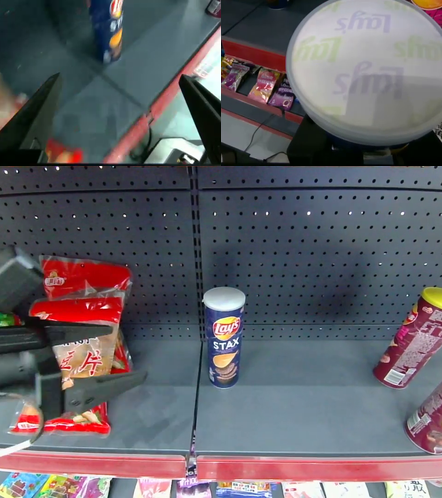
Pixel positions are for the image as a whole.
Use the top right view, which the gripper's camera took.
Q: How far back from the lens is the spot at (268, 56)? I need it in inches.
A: 13.6
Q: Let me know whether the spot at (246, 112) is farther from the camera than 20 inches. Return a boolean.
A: true
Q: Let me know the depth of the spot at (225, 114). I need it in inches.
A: 51.2
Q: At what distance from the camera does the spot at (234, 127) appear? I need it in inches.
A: 49.0
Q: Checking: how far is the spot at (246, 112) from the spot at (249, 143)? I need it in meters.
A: 0.223
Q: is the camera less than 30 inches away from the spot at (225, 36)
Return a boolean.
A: true
